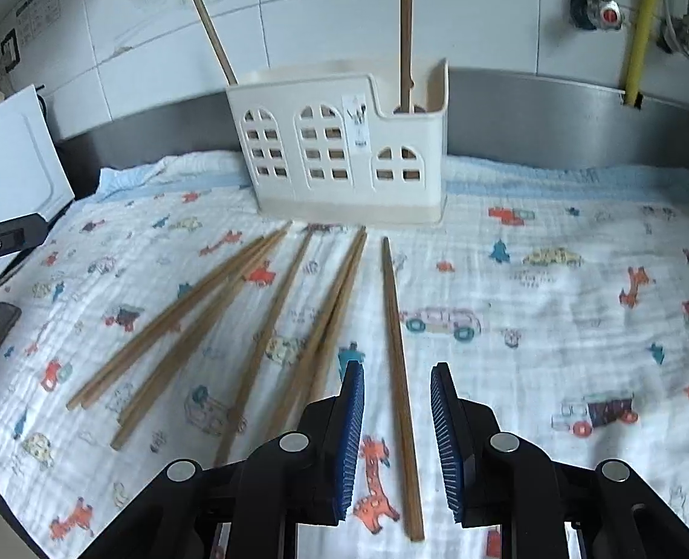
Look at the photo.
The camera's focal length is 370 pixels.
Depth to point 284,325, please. About 10.3 inches.
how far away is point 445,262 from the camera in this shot About 11.3 inches.
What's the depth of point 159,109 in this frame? About 18.4 inches.
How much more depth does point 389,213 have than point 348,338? About 3.2 inches.
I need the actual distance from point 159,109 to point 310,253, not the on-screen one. About 14.6 inches.
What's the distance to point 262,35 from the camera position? About 15.4 inches.
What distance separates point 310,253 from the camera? About 12.6 inches.
